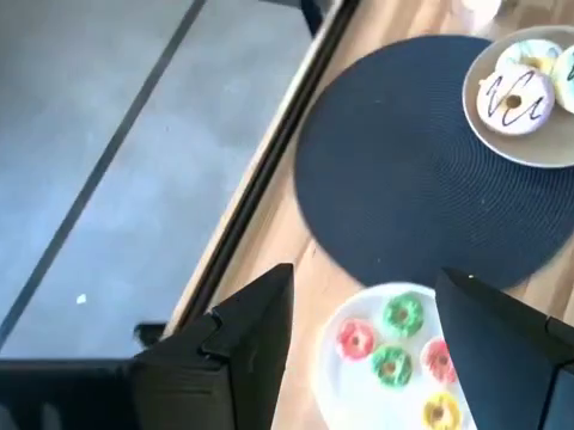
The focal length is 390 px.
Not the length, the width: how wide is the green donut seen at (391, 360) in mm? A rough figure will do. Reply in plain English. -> A gripper closing on the green donut seen at (391, 360) needs an opening of about 44 mm.
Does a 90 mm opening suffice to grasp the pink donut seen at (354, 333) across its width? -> Yes.
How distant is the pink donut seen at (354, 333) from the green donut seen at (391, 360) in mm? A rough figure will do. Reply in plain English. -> A string stretched from the green donut seen at (391, 360) to the pink donut seen at (354, 333) would measure 51 mm.
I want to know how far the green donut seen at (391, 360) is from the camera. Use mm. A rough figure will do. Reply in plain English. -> The distance between the camera and the green donut seen at (391, 360) comes out to 436 mm.
